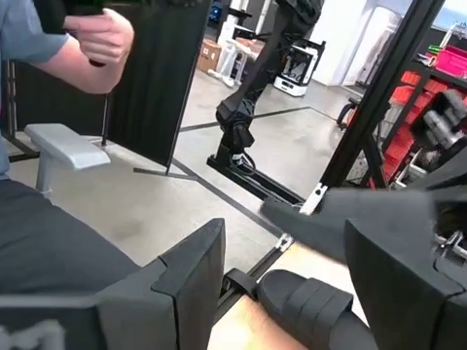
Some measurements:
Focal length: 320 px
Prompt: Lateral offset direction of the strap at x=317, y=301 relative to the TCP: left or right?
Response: right

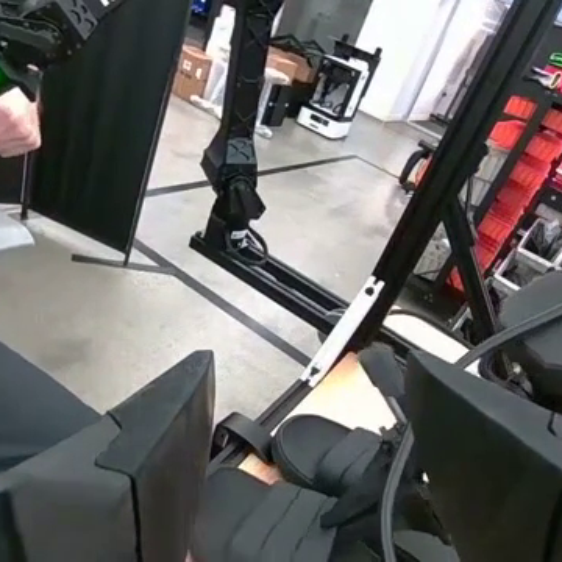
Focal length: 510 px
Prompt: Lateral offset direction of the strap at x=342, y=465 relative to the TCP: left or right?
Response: right

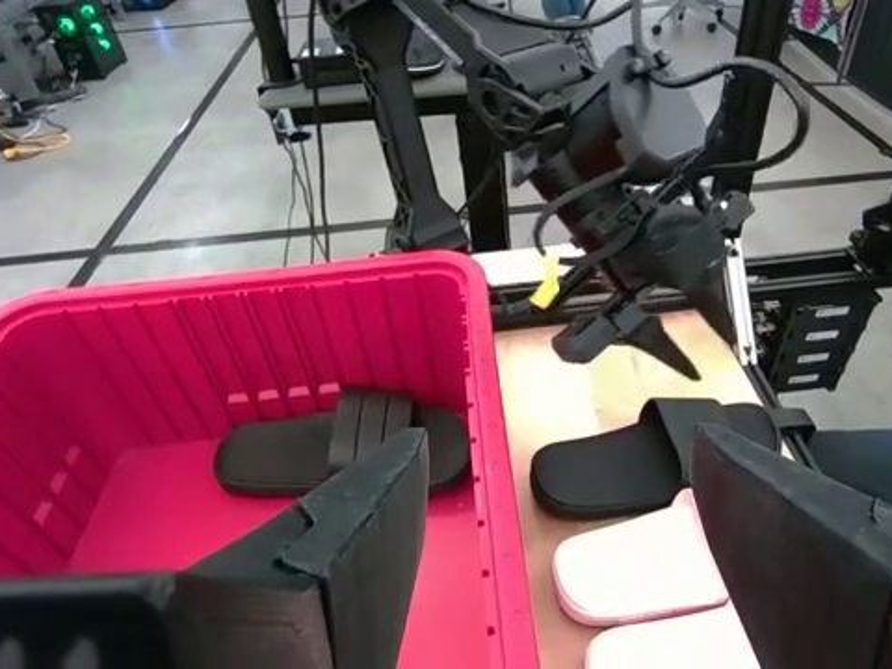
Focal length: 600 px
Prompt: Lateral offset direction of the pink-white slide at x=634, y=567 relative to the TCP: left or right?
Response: right

